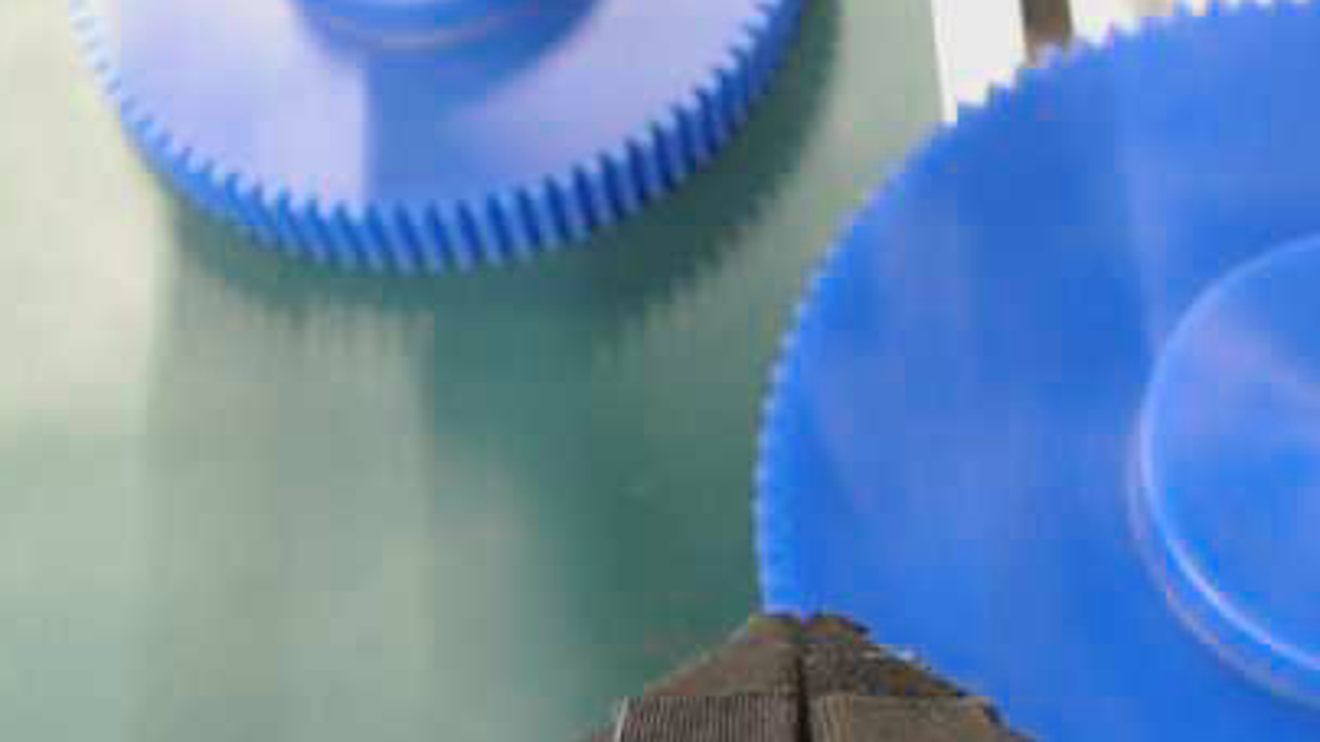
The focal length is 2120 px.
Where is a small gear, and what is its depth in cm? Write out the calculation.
Pixel: (403, 37)
Edge pixels: (83, 39), (789, 39)
Span in pixels = 789 - 83 = 706 px
Real span ≈ 11.2 cm
Depth = focal length × real span / span in pixels = 2120 × 11.2 / 706 = 33.6 cm
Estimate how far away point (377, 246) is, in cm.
32.5
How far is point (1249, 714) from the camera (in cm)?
23.9
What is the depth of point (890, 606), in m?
0.25
